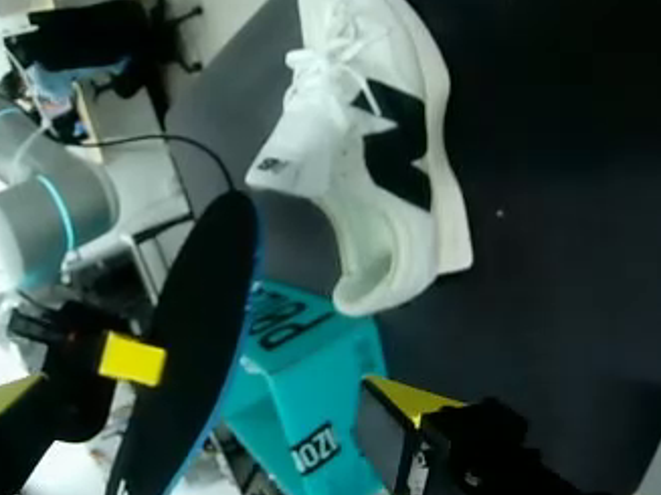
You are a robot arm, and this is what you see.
- Please report the distance between the lens and the spot at pixel (x=439, y=322). A rough figure will do.
- 44cm
- What's the difference between how far the teal shoebox seen at (x=310, y=419) is and how far the shoe seen at (x=366, y=154) is from the camera? A rough figure will do.
- 18cm
- Give me the depth of the spot at pixel (x=298, y=176). A rough figure will do.
- 29cm
